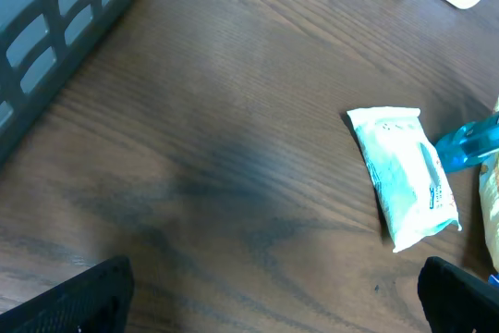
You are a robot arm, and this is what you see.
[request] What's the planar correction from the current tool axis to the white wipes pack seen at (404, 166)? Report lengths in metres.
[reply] It's 0.104 metres to the right and 0.032 metres down.
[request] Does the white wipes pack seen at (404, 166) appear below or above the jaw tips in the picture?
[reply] The white wipes pack seen at (404, 166) appears above the jaw tips in the picture.
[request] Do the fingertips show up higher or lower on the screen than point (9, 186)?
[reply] The fingertips are lower in the camera image.
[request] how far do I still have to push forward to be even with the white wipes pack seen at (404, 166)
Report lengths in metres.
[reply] Around 0.144 metres to go.
